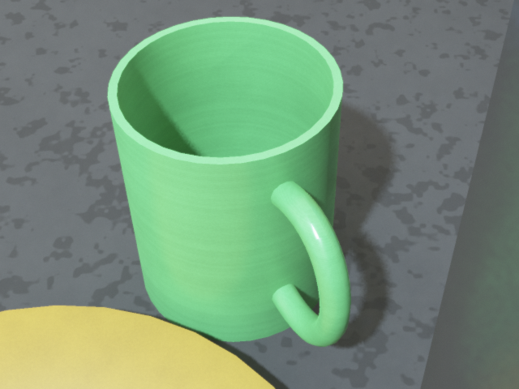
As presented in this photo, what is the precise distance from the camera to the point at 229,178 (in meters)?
0.245

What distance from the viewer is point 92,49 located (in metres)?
0.444

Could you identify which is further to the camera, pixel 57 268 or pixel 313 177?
pixel 57 268

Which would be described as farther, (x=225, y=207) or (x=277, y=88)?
(x=277, y=88)

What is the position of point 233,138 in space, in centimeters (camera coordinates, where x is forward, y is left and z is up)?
(33.5, 1.1, 2.3)

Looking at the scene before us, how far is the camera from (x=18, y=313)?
0.303 metres

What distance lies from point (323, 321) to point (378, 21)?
0.819 ft

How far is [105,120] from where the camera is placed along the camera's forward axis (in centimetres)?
40.2

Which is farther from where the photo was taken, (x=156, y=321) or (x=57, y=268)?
(x=57, y=268)

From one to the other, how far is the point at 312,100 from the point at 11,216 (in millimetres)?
150

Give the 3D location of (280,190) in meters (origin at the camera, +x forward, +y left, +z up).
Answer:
(0.252, -0.006, 0.001)

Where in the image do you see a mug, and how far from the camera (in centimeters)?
(235, 205), 25.4 centimeters

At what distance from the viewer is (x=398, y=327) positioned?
0.312 meters

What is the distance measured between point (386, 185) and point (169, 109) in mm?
112

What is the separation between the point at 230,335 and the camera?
0.306 m

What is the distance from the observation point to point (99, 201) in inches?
14.28

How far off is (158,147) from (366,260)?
12.5 cm

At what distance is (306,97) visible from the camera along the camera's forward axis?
0.300 metres
